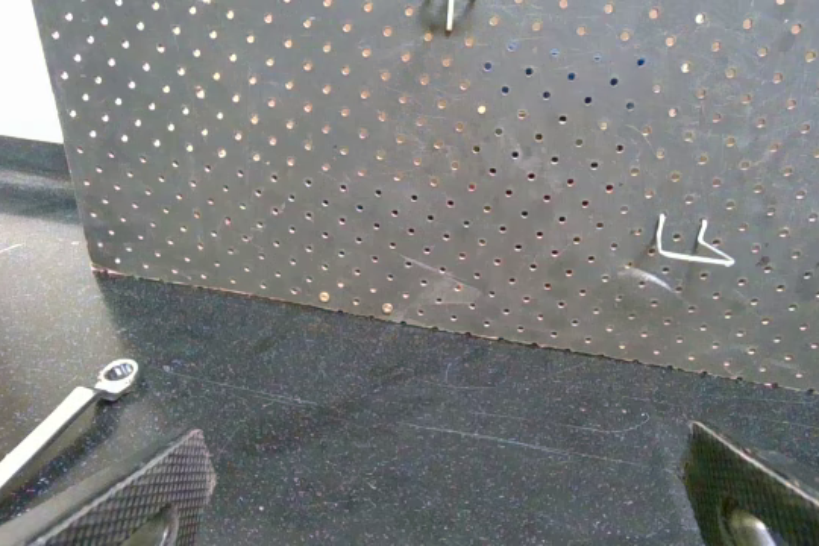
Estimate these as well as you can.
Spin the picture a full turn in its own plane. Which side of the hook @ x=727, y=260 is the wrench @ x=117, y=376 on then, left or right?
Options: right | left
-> left
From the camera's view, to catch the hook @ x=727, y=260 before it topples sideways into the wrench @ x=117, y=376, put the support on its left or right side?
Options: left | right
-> left
